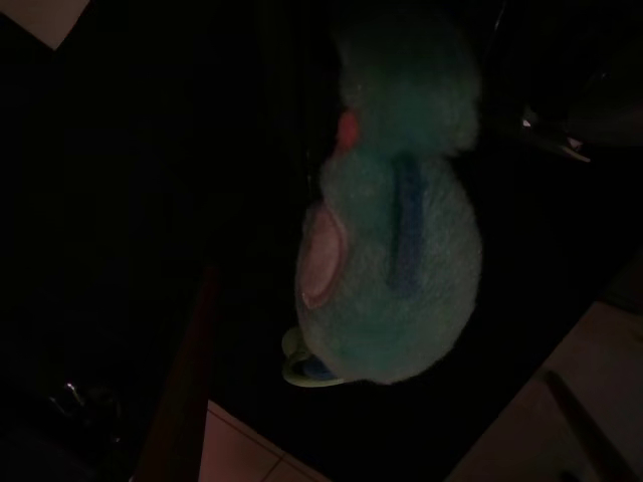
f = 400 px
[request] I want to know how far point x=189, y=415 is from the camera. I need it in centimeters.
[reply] 36.5
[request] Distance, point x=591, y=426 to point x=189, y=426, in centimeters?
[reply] 56.2
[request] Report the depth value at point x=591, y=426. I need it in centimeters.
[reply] 57.9
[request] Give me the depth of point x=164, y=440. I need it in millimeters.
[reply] 316
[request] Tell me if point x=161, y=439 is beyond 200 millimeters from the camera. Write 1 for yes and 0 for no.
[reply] 1
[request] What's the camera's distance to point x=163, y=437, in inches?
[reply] 12.6
